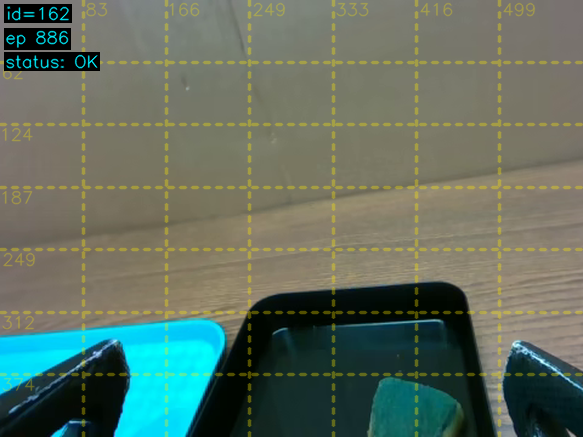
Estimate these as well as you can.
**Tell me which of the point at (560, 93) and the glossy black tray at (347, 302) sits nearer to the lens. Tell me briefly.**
The glossy black tray at (347, 302) is closer to the camera.

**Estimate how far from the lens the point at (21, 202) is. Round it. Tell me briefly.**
78 cm or so.

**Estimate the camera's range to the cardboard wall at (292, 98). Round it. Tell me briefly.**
The camera is 57 cm from the cardboard wall at (292, 98).

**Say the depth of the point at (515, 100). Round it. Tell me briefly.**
It's 51 cm away.

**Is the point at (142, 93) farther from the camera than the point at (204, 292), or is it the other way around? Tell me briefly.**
Probably the point at (142, 93).

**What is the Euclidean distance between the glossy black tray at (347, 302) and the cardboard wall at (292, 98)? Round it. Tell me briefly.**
That's roughly 33 cm.

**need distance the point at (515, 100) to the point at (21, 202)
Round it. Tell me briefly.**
I'd say 87 cm.

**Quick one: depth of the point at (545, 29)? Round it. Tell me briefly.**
Around 47 cm.

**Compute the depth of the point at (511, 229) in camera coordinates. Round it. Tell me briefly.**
The depth is 43 cm.

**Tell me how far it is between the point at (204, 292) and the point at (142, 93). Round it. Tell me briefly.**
About 33 cm.

